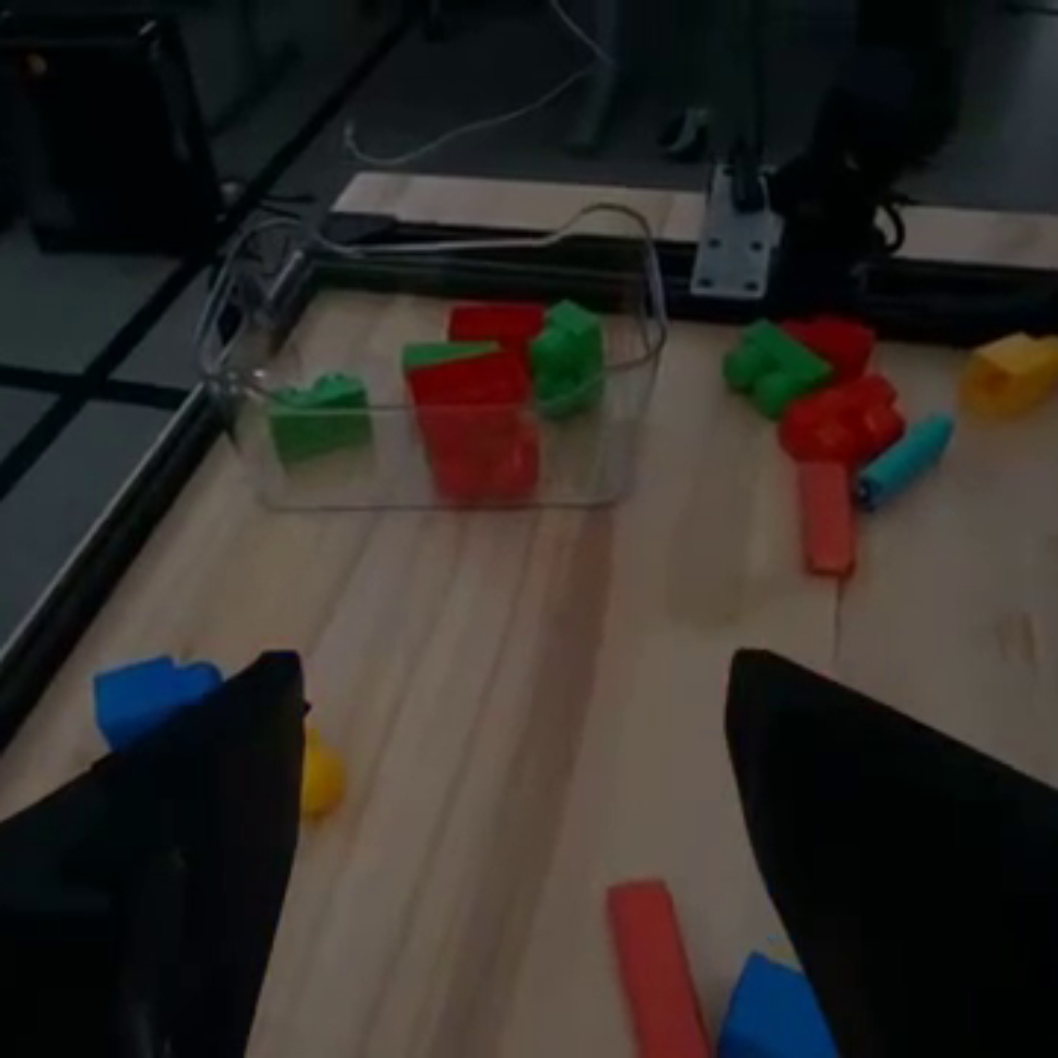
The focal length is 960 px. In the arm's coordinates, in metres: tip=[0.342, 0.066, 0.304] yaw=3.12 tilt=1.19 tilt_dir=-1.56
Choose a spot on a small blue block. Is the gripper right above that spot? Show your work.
Small blue block: at (139, 692)
Going straight down, the gripper lands: below the image
Error right in the image ~ -0.177 m
Error up in the image ~ 0.218 m
Image right, in the arm's axes = (cos(yaw), sin(yaw)) = (cos(3.12), sin(3.12)) = (-1.000, 0.022)
Image up, in the arm's axes = (-sin(yaw), cos(yaw)) = (-0.022, -1.000)
Move = error right * image right + error up * image up = -0.177 * (-1.000, 0.022) + 0.218 * (-0.022, -1.000) = (0.172, -0.222) m
New position = tip + move = (0.342, 0.066) + (0.172, -0.222) = (0.514, -0.156) m
Distance to move = sqrt(0.172**2 + (-0.222)**2) = 0.281 m
Lined up (within 0.02 m)? 0.281 >= 0.02, so no
